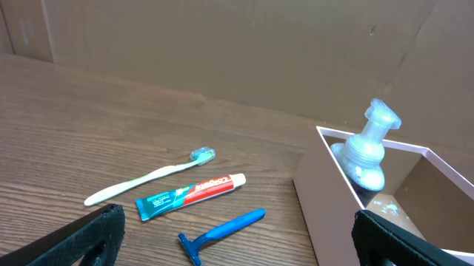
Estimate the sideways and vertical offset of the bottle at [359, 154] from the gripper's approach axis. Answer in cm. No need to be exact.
right 14cm; down 7cm
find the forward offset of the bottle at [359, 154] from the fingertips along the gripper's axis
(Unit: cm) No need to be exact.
16cm
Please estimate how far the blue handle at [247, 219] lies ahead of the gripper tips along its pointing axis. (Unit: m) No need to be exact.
0.15m
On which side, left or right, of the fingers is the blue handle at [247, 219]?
right
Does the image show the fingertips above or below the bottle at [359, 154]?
below
